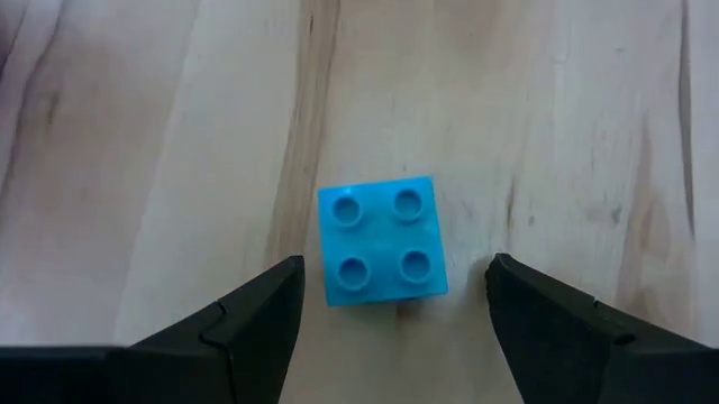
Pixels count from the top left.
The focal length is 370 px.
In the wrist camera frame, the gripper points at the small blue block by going up.
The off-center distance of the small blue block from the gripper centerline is 0.5cm to the left.
